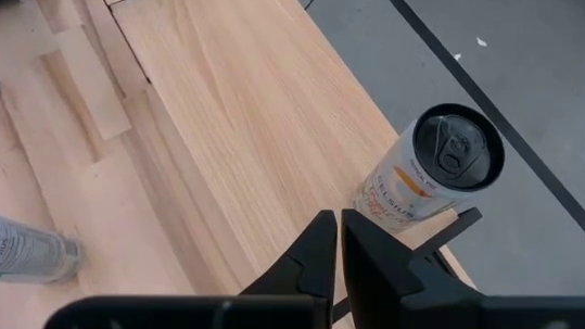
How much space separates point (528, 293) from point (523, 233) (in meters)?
0.23

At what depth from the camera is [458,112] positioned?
20.3 cm

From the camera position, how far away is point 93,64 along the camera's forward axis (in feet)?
1.78

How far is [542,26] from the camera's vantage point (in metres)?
1.77

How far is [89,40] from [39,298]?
1.226 ft

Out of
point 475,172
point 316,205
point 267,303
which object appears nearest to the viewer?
point 267,303

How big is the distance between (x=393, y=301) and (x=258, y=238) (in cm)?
27.4

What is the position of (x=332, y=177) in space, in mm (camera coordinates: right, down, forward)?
(41, 13, 352)

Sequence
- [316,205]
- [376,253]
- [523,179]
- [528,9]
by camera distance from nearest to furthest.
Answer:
[376,253], [316,205], [523,179], [528,9]

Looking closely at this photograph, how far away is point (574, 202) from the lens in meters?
1.44

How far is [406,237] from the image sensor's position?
31.5cm

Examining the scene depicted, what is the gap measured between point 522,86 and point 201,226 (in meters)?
1.74

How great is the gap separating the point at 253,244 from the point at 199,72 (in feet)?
0.63

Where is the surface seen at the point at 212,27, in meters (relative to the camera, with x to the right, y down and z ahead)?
(-0.090, -0.155, 0.403)

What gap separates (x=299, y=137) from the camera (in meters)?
0.36

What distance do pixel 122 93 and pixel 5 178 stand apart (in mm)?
182

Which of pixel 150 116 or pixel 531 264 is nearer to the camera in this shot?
pixel 150 116

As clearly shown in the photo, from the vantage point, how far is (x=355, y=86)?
38.9cm

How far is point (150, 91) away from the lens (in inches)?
21.02

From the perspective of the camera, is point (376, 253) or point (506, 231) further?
point (506, 231)

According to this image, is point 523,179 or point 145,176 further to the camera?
point 523,179

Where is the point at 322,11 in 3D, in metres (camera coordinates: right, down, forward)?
(0.150, -0.742, 1.698)

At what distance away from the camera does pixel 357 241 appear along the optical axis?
0.08 meters
